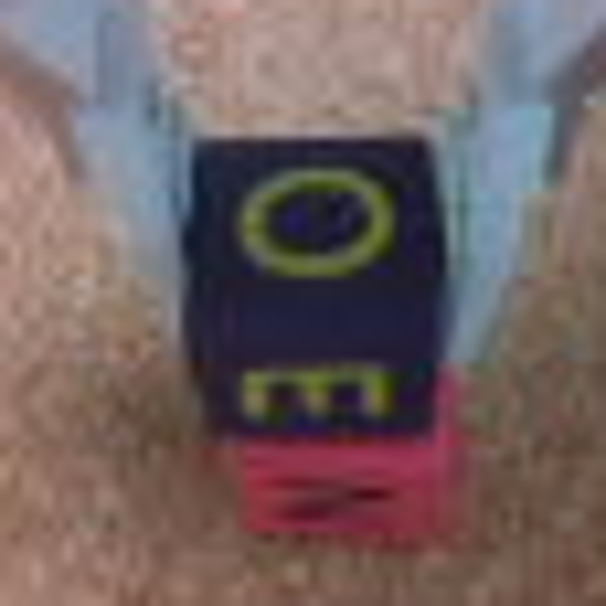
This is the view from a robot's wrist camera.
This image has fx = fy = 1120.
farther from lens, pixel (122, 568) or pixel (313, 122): Pixel (313, 122)
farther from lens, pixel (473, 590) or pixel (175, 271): Pixel (473, 590)
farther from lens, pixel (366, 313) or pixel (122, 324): Pixel (122, 324)
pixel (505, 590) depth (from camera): 19.7 cm
